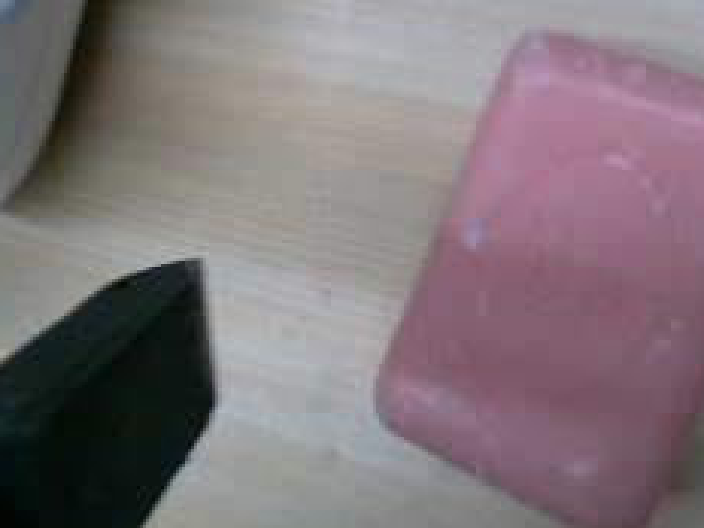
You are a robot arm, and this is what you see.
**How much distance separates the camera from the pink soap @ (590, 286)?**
roughly 10.1cm

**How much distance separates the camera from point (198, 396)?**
roughly 8.9cm

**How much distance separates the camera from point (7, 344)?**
roughly 19.0cm

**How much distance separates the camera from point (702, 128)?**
roughly 9.4cm

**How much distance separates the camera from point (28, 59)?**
roughly 14.5cm

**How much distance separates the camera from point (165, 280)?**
roughly 8.7cm

